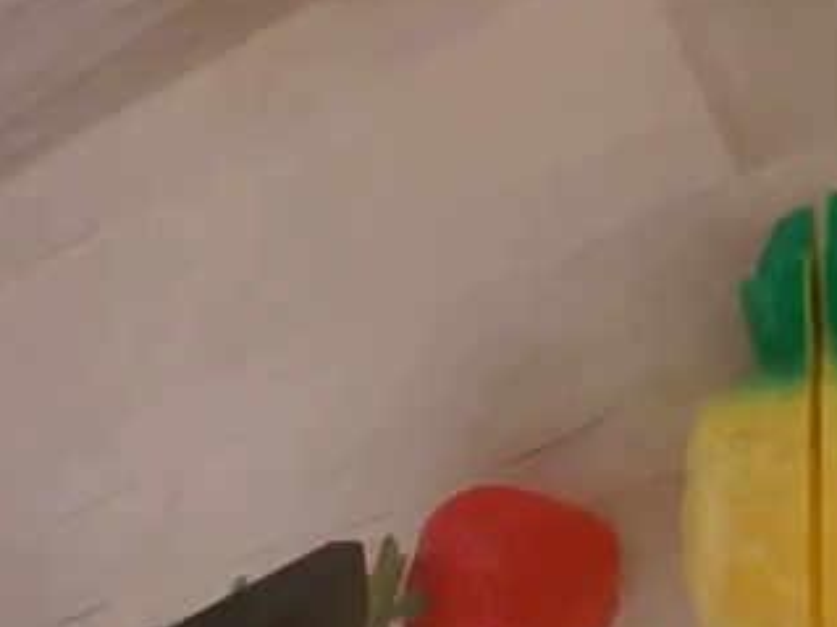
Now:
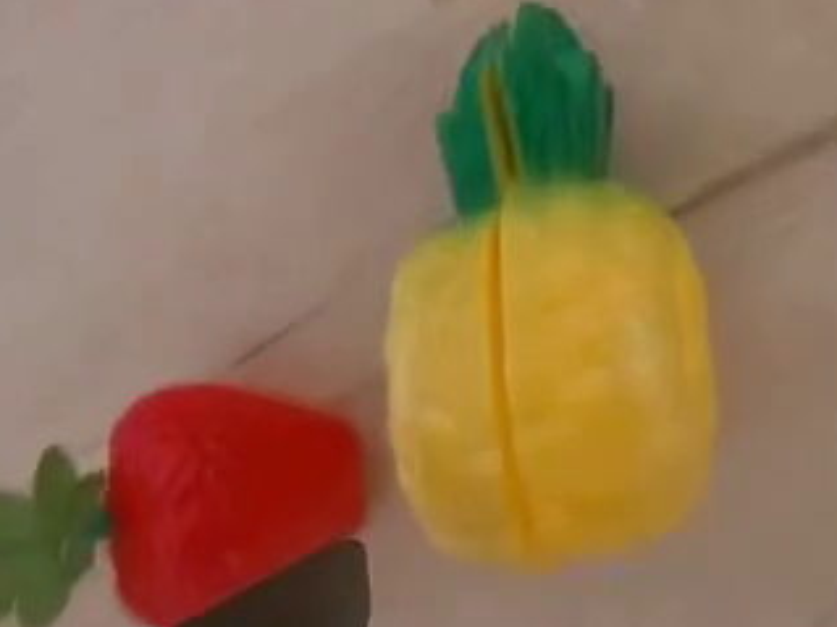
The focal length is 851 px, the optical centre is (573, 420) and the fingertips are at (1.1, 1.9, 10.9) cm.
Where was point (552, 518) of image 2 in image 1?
out of view
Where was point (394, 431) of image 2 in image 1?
[698, 555]
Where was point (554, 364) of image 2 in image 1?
out of view
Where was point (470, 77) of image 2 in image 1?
[788, 260]
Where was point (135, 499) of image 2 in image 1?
[449, 586]
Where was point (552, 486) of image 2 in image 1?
out of view
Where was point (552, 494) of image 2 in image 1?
out of view
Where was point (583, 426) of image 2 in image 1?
out of view
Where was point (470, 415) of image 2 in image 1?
[783, 556]
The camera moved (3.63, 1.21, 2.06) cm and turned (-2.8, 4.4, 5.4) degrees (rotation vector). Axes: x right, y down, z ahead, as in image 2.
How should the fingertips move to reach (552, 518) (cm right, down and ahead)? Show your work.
Same point in image 1: out of view, so can't triangulate
Depth by eye: about 11.1 cm
Right of the camera = (x - centre x) * depth / focal length = (552 - 573) * 11.1 / 851 = -0.3 cm
Down from the camera = (y - centre y) * depth / focal length = (518 - 420) * 11.1 / 851 = 1.3 cm
From the fingertips = (right, down, depth) - fingertips = (-0.3, 1.3, 11.1) - (1.1, 1.9, 10.9) = (-1.4, -0.6, 0.2) cm
Between the fingers? yes
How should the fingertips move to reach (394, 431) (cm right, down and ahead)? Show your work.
Same point in image 1: (698, 555)
Lens distortion: small
Without the rotation = (698, 555) rotated by (2.8, -4.4, -5.4) degrees = (641, 503)
Parallax in x = 641 - 394 = 247 px
Pixels from centre = 641 - 573 = 68 px
Depth = (focal length * move right - pixels from centre * move ahead) / parallax = (851 * 3.63 - 68 * 2.06) / 247 = (3089.13 - 140.08) / 247 = 2949.05 / 247 = 11.9 cm
Right of the camera = (x - centre x) * depth / focal length = (394 - 573) * 11.9 / 851 = -2.5 cm
Down from the camera = (y - centre y) * depth / focal length = (431 - 420) * 11.9 / 851 = 0.2 cm
From the fingertips = (right, down, depth) - fingertips = (-2.5, 0.2, 11.9) - (1.1, 1.9, 10.9) = (-3.6, -1.7, 1.0) cm
Between the fingers? no
